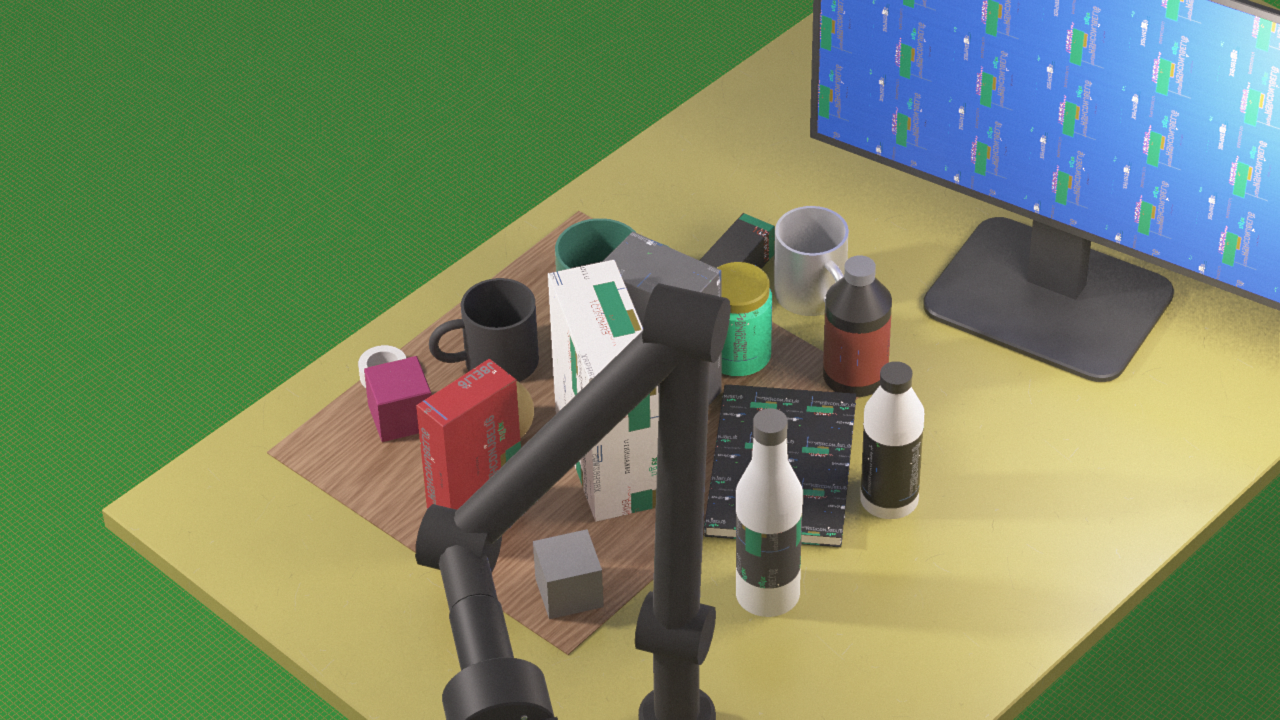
Give the depth of the box at pixel (x=578, y=354) relative to the camera. Answer: 2.80 m
What's the straight distance from the bottle at pixel (x=856, y=329) over to the box at pixel (x=578, y=354)? Answer: 0.31 m
How far away from the viewer does the surface at (x=1099, y=22) sit? Answer: 2.84 m
Estimate depth: the bottle at pixel (x=856, y=329). Answer: 2.96 m
I'd like the distance from the camera to the surface at (x=496, y=598). Answer: 2.46 m
Assess if the surface at (x=837, y=506) is at a larger distance from the camera than the surface at (x=159, y=449). Write 1 for yes and 0 for no. Answer: 0
how far between the surface at (x=738, y=245) and the surface at (x=597, y=494) Answer: 0.37 m
